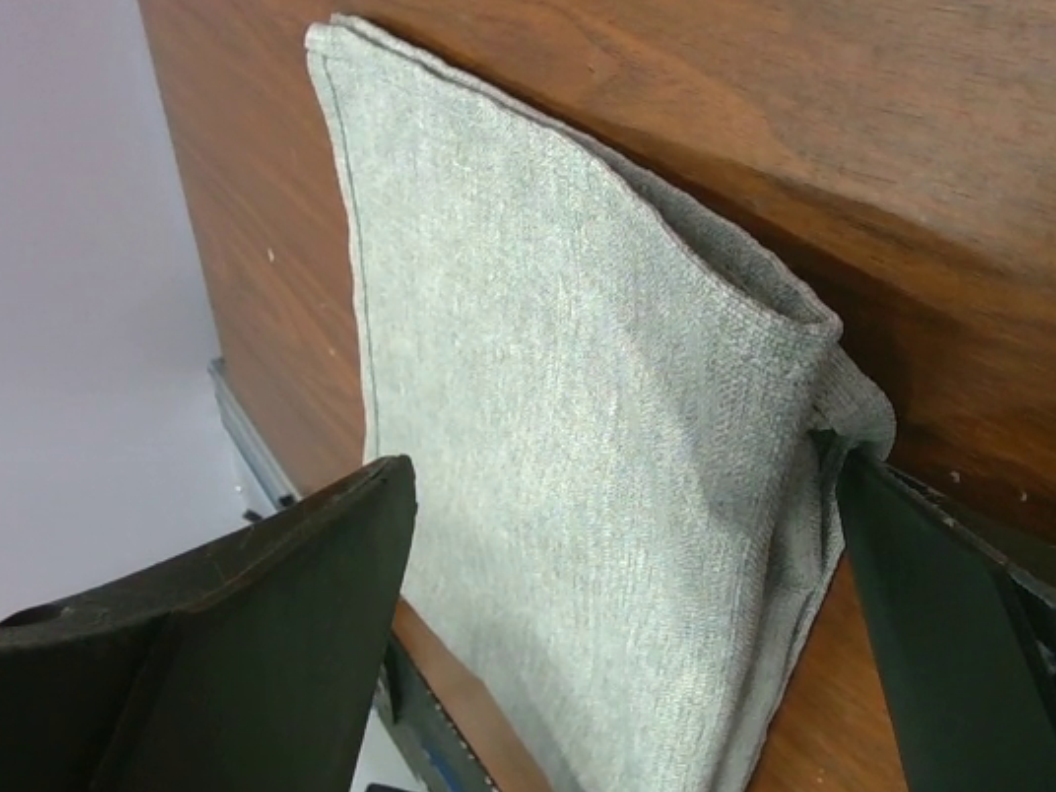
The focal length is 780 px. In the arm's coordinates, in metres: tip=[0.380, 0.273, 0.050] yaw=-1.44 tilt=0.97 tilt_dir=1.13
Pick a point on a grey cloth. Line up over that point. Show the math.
Grey cloth: pixel (601, 375)
Spot straight below the gripper: (707, 437)
Offset right in the picture ≈ -0.047 m
Offset up in the picture ≈ -0.004 m
Picture right, in the arm's axes = (cos(yaw), sin(yaw)) = (cos(-1.44), sin(-1.44)) = (0.130, -0.991)
Picture up, in the arm's axes = (-sin(yaw), cos(yaw)) = (0.991, 0.130)
Move = offset right * picture right + offset up * picture up = -0.047 * (0.130, -0.991) + (-0.004) * (0.991, 0.130) = (-0.010, 0.046) m
New position = tip + move = (0.380, 0.273) + (-0.010, 0.046) = (0.370, 0.319) m
Length of the move = sqrt((-0.010)^2 + 0.046^2) = 0.047 m
Lined up to begin with (within 0.02 m)? 0.047 >= 0.02, so no
